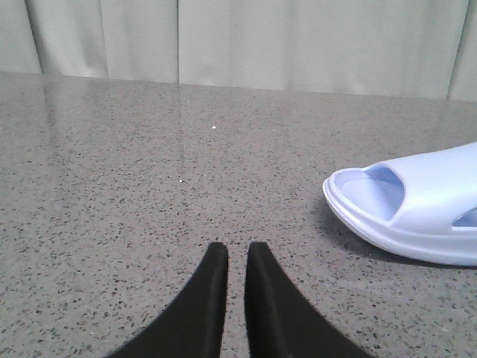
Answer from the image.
Measured sideways from the fingers, the position of the slipper at <417, 206> is 11.3 cm to the right.
The fingertips would come level with the slipper at <417, 206> after a forward move of 10.7 cm.
